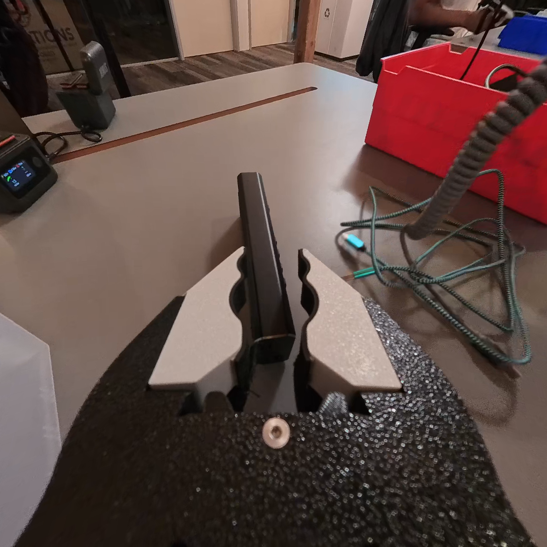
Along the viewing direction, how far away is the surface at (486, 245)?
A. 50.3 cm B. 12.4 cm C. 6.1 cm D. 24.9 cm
D
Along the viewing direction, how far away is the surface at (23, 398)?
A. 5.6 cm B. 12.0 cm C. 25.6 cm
B
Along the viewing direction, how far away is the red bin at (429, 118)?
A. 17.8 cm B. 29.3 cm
B
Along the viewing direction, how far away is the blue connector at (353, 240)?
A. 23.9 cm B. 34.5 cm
A
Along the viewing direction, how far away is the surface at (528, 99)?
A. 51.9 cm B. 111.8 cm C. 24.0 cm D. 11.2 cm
D
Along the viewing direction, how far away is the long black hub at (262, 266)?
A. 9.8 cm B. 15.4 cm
B
